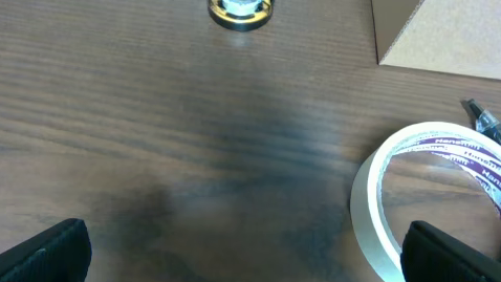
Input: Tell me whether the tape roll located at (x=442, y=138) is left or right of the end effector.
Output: right
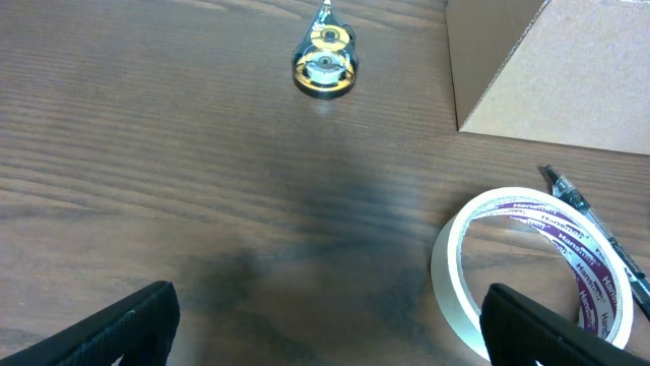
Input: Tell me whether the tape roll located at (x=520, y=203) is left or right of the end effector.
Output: right
